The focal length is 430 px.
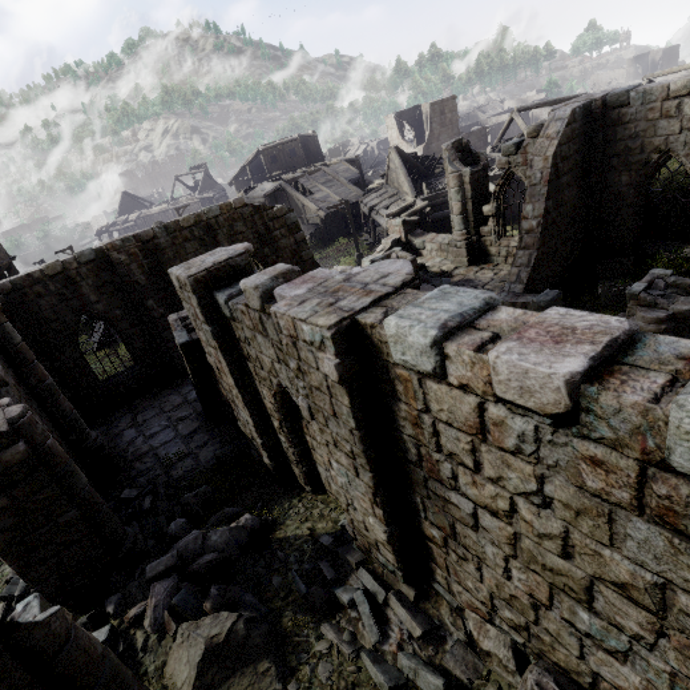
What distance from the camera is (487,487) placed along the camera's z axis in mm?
3963

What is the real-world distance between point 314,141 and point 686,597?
56.7 meters

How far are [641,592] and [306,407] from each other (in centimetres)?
386

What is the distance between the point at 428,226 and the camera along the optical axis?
2814 cm

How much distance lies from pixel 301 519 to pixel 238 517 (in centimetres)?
152

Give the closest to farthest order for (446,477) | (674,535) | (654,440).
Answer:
1. (654,440)
2. (674,535)
3. (446,477)

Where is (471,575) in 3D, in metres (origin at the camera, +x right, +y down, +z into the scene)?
(1.51, 2.77, 5.07)

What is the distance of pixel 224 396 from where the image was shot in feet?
40.8

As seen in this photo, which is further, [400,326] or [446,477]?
[446,477]

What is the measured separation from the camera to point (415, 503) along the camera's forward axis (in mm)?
5355

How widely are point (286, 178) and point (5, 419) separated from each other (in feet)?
138

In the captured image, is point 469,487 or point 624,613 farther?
point 469,487

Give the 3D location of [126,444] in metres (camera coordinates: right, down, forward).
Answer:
(-7.72, 3.53, 14.58)

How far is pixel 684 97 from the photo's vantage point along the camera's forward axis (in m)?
12.9

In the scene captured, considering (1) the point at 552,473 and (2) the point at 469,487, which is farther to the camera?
(2) the point at 469,487

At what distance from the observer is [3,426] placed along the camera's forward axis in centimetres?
672

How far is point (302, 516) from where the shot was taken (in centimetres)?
906

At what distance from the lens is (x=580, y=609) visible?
3.72 metres

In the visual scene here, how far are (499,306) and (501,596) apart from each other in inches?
130

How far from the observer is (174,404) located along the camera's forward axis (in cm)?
1617

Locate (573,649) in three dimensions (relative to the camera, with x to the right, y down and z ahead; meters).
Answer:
(2.22, 2.96, 4.10)

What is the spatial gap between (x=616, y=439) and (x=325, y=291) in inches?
132

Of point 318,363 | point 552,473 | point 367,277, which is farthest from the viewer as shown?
point 367,277
